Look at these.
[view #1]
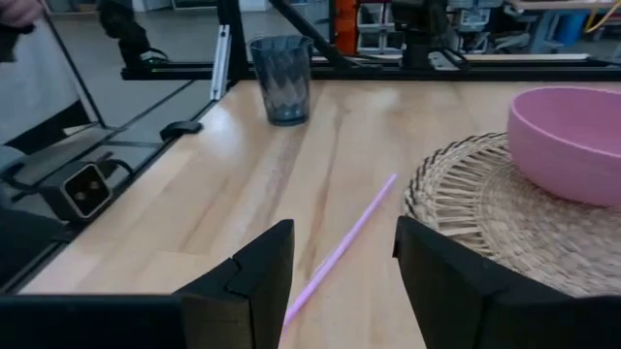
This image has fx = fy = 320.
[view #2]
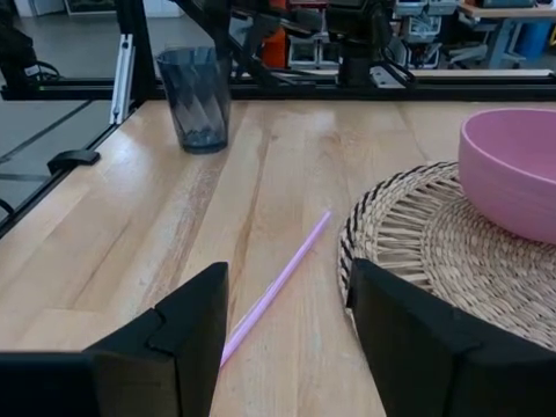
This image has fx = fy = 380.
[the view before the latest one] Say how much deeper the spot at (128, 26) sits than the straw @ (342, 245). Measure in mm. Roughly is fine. About 363 millimetres
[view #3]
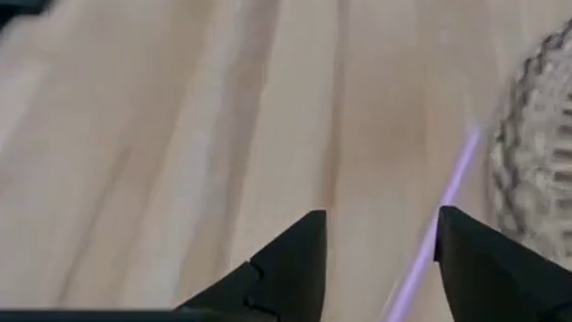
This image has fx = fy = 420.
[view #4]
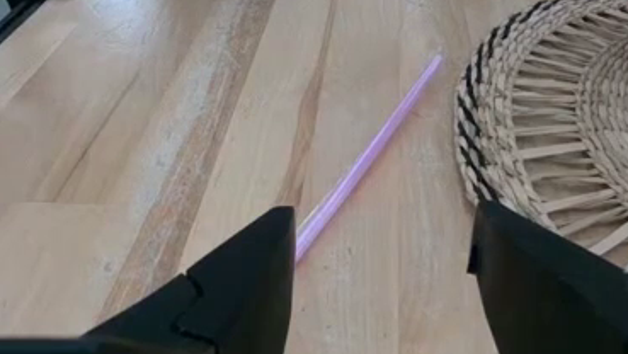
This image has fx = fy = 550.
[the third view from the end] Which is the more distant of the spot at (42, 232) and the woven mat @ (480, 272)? The spot at (42, 232)
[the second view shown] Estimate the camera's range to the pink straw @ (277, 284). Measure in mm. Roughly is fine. About 284 millimetres
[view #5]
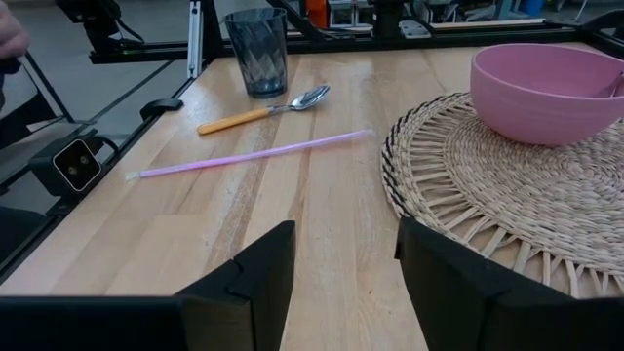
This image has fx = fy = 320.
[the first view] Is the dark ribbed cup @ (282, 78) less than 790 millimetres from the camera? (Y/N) Y
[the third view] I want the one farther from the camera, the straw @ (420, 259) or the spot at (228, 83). The spot at (228, 83)
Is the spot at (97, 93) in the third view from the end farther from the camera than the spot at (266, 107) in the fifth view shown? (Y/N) N
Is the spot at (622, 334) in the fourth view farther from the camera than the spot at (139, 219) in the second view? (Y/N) N
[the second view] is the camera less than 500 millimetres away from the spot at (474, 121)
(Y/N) Y
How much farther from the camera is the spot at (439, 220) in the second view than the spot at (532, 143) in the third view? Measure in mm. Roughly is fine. 144 millimetres
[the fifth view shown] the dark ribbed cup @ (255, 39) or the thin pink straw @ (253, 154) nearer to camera The thin pink straw
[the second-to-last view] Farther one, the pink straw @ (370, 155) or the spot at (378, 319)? The pink straw @ (370, 155)
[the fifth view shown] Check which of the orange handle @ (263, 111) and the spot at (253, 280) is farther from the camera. The orange handle @ (263, 111)
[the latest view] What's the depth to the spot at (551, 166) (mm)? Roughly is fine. About 307 millimetres
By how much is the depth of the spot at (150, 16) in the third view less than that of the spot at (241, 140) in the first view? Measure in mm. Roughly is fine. 148 millimetres
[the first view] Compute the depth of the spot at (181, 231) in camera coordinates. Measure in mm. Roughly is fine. About 300 millimetres
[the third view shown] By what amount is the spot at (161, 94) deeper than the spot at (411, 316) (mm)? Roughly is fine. About 84 millimetres
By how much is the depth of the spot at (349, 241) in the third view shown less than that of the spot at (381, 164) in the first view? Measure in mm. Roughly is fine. 181 millimetres
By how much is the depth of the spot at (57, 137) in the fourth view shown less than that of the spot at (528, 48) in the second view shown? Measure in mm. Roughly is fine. 3207 millimetres
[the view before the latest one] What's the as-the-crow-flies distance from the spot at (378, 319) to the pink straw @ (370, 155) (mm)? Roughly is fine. About 92 millimetres
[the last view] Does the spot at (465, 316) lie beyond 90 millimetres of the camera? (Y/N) N
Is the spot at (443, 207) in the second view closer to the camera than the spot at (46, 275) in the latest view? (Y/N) N
